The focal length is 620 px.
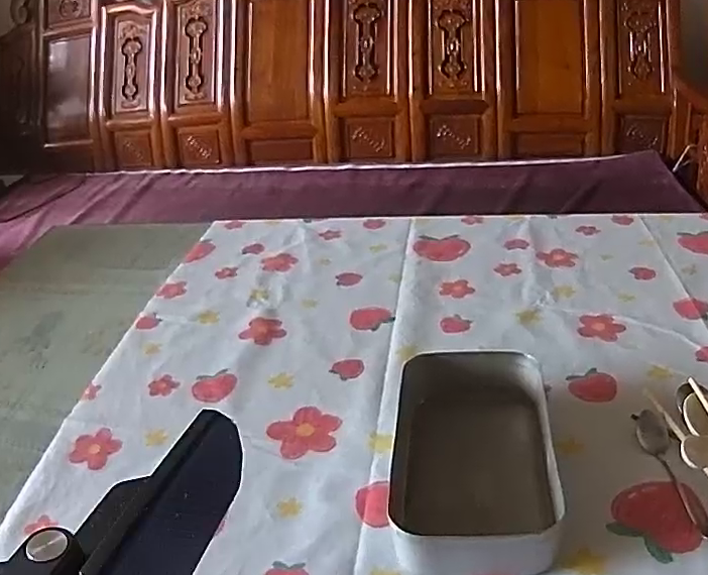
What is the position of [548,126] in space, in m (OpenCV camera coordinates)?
(0.480, -0.404, 1.463)

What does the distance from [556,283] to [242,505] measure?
1.535 ft

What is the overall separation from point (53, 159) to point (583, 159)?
1562mm

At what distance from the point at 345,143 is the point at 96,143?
0.780 metres

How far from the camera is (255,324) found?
2.420 feet

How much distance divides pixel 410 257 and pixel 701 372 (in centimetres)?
41.8

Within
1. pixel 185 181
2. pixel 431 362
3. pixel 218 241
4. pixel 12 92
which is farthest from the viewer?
pixel 12 92

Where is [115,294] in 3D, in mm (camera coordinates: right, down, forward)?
(-342, 14, 838)

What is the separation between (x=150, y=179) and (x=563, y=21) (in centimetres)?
115.3

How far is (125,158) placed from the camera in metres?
1.718

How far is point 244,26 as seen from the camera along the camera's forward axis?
155.1cm

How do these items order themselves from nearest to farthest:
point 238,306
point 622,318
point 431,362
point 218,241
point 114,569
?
point 114,569 → point 431,362 → point 622,318 → point 238,306 → point 218,241

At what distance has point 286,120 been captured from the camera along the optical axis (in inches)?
62.84

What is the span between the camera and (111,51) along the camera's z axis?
165.0cm

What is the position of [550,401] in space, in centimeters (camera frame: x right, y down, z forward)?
(18.1, 11.0, 55.8)

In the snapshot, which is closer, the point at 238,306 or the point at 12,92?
the point at 238,306

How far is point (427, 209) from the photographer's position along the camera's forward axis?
49.41 inches

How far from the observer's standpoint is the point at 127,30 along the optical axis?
63.96 inches

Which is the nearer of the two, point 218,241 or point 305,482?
point 305,482

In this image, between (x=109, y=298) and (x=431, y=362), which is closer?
(x=431, y=362)

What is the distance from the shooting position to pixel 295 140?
5.266ft

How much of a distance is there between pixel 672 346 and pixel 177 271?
660 mm

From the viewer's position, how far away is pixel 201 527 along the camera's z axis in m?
0.103
